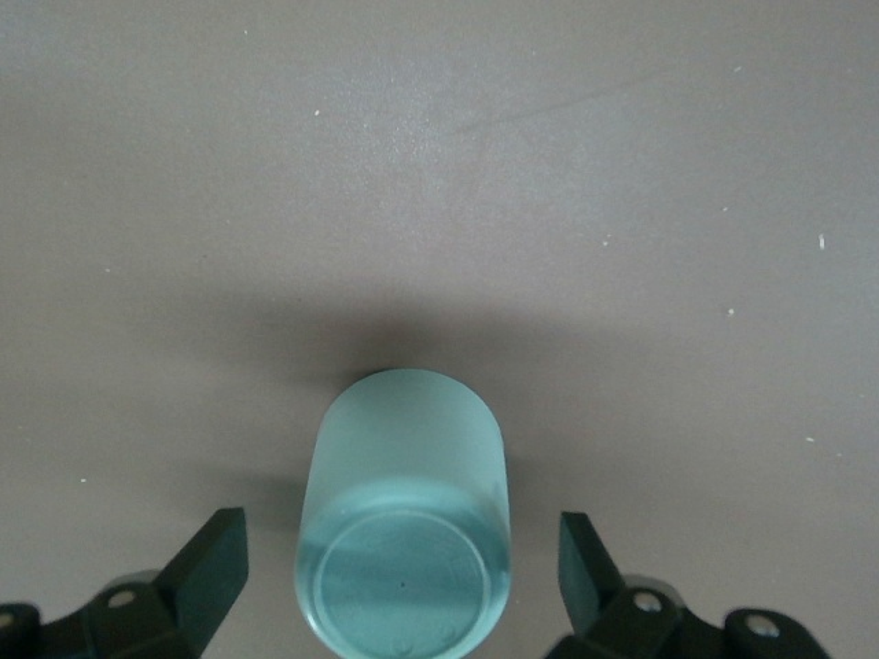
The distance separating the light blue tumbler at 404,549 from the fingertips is 3.5 centimeters.
